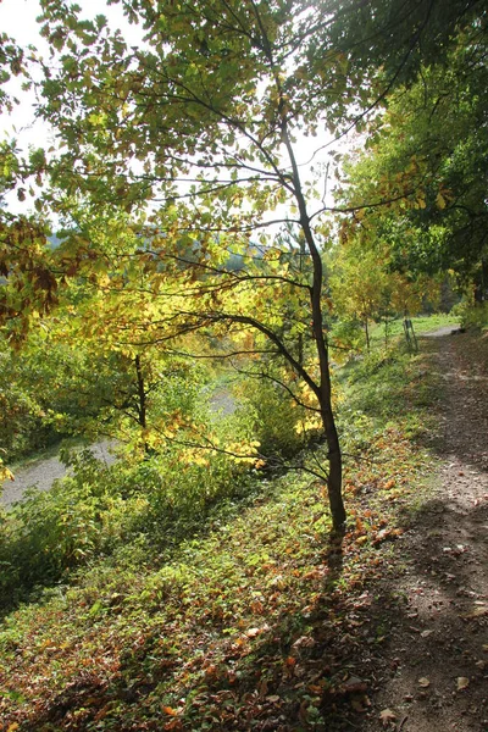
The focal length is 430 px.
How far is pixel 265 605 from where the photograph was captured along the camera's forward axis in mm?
4133

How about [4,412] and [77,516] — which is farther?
[4,412]

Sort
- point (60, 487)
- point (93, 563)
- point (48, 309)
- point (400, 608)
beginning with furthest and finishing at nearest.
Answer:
point (60, 487), point (93, 563), point (400, 608), point (48, 309)

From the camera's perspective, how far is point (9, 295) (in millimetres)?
2631

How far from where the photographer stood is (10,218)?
101 inches

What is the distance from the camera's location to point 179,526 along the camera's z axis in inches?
306

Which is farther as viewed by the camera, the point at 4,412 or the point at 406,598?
the point at 4,412

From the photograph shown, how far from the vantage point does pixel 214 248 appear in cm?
347

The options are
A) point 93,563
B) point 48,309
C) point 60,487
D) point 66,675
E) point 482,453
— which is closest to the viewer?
point 48,309

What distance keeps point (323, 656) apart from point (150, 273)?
9.89 feet

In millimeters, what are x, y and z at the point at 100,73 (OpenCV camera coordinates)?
(-964, -1964, 2898)

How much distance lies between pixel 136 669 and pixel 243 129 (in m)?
4.77

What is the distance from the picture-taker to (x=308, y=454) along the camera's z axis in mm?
9594

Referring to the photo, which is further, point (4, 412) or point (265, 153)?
point (4, 412)

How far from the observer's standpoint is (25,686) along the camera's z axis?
4.28 metres

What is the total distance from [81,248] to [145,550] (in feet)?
19.8

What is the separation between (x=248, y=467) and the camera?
8328mm

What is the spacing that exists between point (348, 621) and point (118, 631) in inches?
109

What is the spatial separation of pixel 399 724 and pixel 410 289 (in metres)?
17.7

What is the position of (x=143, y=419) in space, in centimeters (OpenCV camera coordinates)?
(-235, 124, 1006)

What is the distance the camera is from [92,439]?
30.5ft

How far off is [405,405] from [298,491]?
4.22 metres

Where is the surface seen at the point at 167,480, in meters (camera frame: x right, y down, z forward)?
(-1.58, 2.37, 8.95)
